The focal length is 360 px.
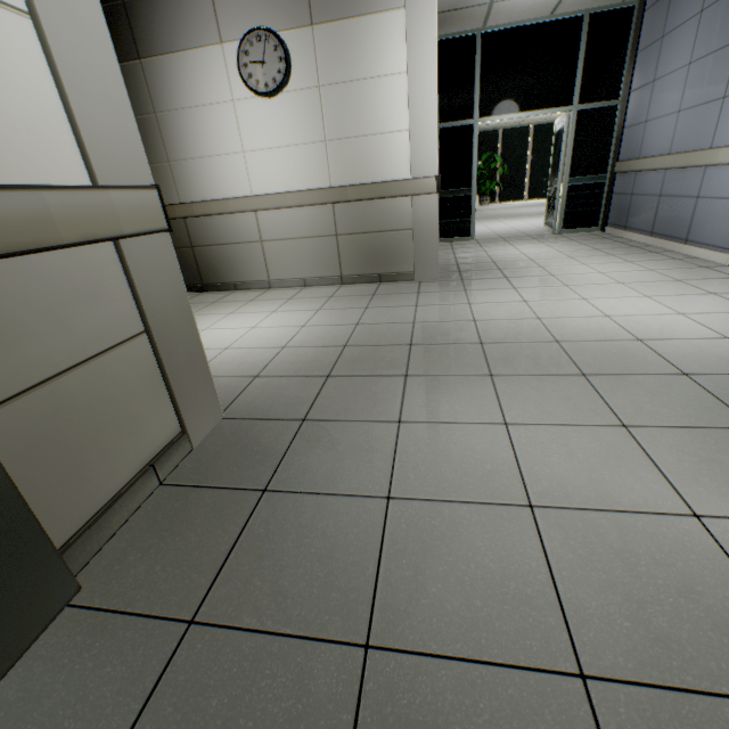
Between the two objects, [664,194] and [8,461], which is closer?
[8,461]

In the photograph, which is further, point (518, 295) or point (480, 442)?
point (518, 295)

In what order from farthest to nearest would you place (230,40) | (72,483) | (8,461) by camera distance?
(230,40) > (72,483) > (8,461)

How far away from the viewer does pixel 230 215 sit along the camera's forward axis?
461cm

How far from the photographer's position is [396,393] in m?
2.07

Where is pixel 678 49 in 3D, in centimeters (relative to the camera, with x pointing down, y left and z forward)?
(-401, -400, 464)

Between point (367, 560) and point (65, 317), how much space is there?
1245 millimetres

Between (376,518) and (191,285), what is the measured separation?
4.85m

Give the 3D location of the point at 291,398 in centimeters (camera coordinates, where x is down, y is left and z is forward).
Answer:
(20, 43, 213)

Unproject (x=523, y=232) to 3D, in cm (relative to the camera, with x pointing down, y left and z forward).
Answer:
(-275, -333, 763)

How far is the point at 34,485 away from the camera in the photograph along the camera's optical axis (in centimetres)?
109

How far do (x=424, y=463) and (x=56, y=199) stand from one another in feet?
5.11

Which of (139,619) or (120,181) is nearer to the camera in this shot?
(139,619)

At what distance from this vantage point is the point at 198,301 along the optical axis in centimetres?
465

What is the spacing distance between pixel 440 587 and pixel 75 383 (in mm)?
1323

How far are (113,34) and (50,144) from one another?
442 cm

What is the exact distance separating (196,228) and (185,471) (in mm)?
4104

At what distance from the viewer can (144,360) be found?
1499 millimetres

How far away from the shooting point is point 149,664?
0.93 meters

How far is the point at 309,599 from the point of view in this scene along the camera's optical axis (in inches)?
41.3

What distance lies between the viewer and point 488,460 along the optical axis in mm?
1502

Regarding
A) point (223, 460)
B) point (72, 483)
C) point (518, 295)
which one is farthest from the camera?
point (518, 295)

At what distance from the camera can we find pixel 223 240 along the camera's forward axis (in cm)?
477
